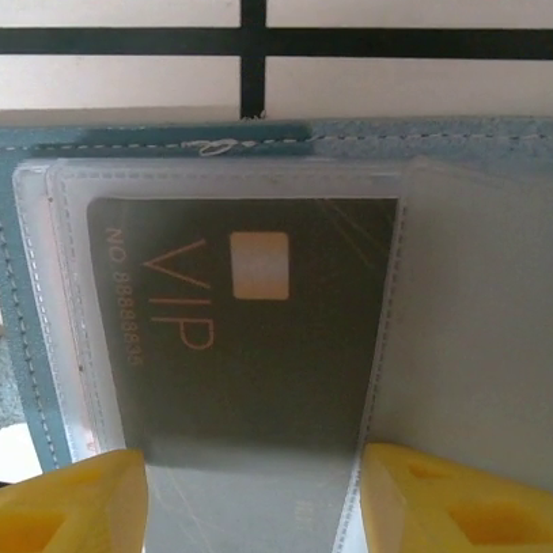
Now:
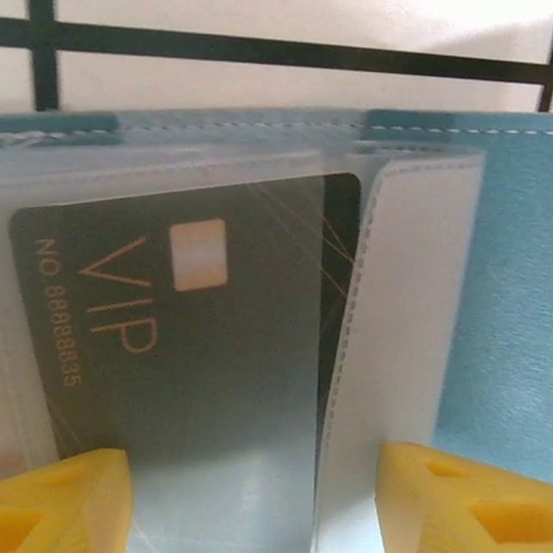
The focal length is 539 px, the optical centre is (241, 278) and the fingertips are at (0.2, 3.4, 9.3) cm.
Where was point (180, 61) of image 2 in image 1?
[392, 61]
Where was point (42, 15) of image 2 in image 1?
[255, 22]
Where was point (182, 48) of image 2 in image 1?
[397, 46]
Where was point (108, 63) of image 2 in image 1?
[313, 66]
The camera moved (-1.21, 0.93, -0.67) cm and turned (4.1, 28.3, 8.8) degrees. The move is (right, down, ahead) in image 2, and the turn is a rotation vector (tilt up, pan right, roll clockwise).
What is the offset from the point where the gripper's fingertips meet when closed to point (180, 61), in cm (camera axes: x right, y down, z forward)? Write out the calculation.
In image 1: (392, 61)
Lens distortion: small
Corrected for the turn = (392, 61) rotated by (-4.1, -28.3, -8.8) degrees = (89, 106)
Shift in x = 89 − 180 = -91 px
Pixels from centre = 89 − 241 = -152 px
Depth = (focal length × move right − pixels from centre × move ahead) ÷ shift = (539 × (-1.21) − (-152) × (-0.67)) ÷ (-91) = (-652.19 − 101.84) ÷ (-91) = -754.03 ÷ (-91) = 8.3 cm
Right of the camera = (x − centre x) × depth ÷ focal length = (180 − 241) × 8.3 ÷ 539 = -0.9 cm
Down from the camera = (y − centre y) × depth ÷ focal length = (61 − 278) × 8.3 ÷ 539 = -3.3 cm
Offset = (right, down, depth) − fingertips = (-0.9, -3.3, 8.3) − (0.2, 3.4, 9.3) = (-1.1, -6.7, -1.0) cm
If I closed now, would that point be between the fingertips? no
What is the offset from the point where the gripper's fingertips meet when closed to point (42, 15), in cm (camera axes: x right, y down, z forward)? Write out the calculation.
In image 1: (255, 22)
Lens distortion: small
Corrected for the turn = (255, 22) rotated by (-4.1, -28.3, -8.8) degrees = (-70, 60)
Shift in x = -70 − 42 = -112 px
Pixels from centre = -70 − 241 = -311 px
Depth = (focal length × move right − pixels from centre × move ahead) ÷ shift = (539 × (-1.21) − (-311) × (-0.67)) ÷ (-112) = (-652.19 − 208.37) ÷ (-112) = -860.56 ÷ (-112) = 7.7 cm
Right of the camera = (x − centre x) × depth ÷ focal length = (42 − 241) × 7.7 ÷ 539 = -2.8 cm
Down from the camera = (y − centre y) × depth ÷ focal length = (15 − 278) × 7.7 ÷ 539 = -3.8 cm
Offset = (right, down, depth) − fingertips = (-2.8, -3.8, 7.7) − (0.2, 3.4, 9.3) = (-3.0, -7.2, -1.6) cm
If I closed now, would that point be between the fingertips? no
